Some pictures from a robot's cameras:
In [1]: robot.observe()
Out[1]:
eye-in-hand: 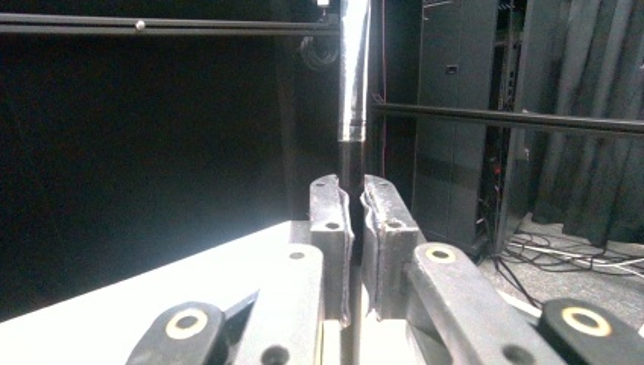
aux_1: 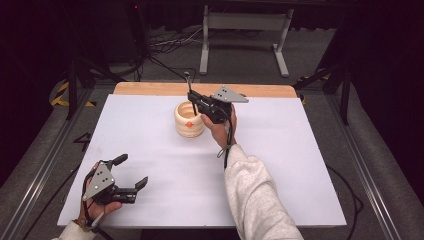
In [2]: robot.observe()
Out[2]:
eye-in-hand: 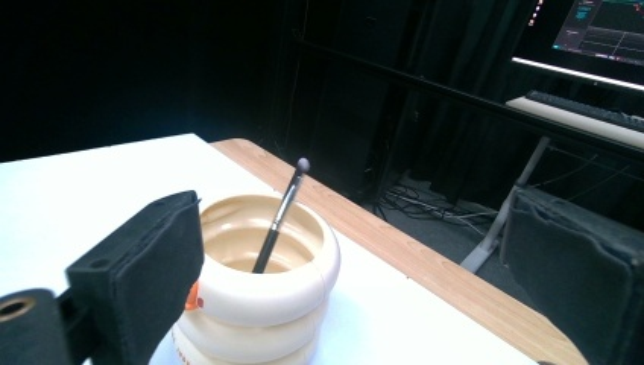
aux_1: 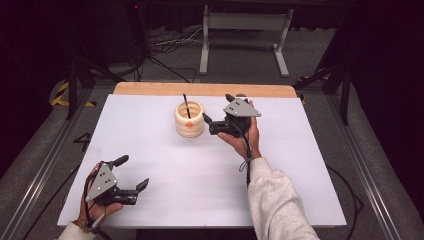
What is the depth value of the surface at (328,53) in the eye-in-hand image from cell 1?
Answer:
1.27 m.
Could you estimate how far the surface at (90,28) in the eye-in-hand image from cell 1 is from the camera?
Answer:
0.78 m.
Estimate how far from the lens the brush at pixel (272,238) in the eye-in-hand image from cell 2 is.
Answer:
0.21 m.
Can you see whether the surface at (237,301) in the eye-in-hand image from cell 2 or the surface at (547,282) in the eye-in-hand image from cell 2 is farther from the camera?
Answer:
The surface at (237,301) in the eye-in-hand image from cell 2.
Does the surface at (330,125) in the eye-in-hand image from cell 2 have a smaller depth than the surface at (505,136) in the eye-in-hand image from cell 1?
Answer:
No.
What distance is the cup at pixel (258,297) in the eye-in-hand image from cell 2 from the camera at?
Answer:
0.16 m.
